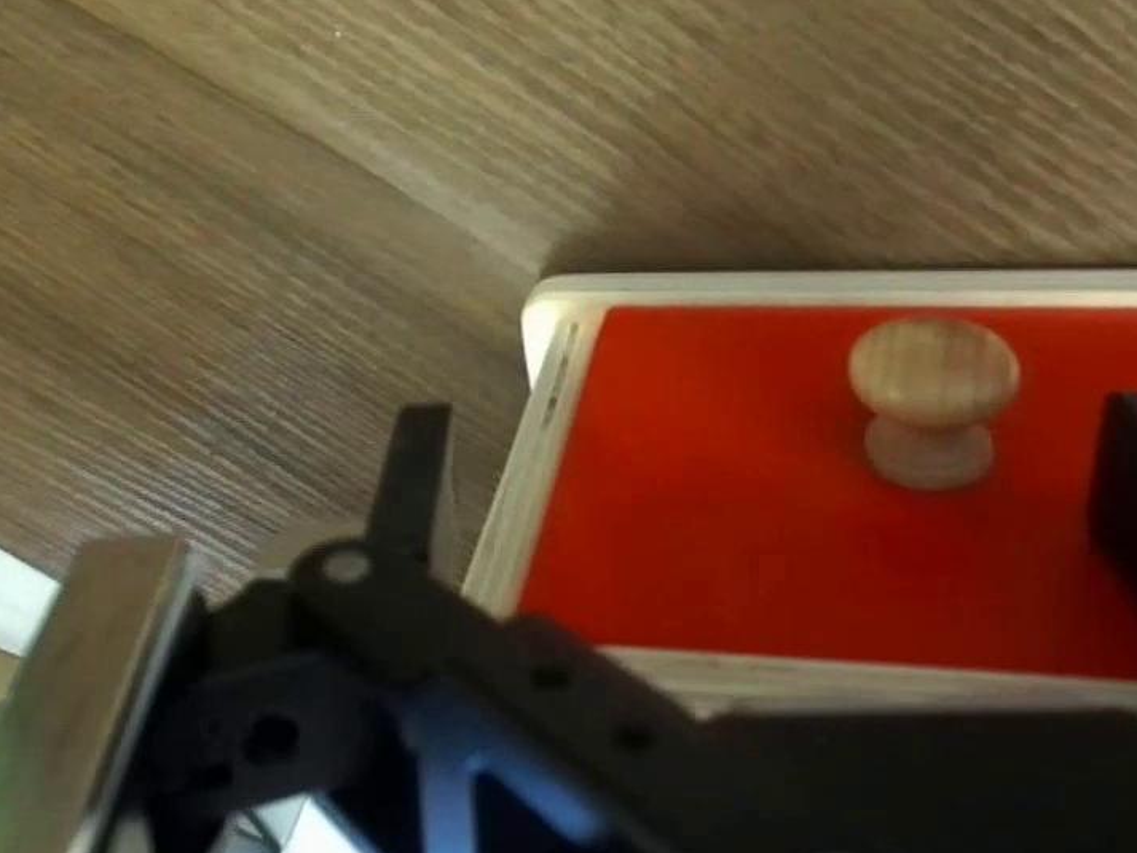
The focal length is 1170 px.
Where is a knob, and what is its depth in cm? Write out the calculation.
Position in the image: (932, 375)
Edges: (933, 319), (933, 490)
Span in the image = 490 - 319 = 171 px
Real span: about 2.7 cm
Depth = focal length * real span / span in the image = 1170 * 2.7 / 171 = 18.5 cm
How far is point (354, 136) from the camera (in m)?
0.241
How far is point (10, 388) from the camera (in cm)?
29.2
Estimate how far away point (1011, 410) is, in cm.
18.8
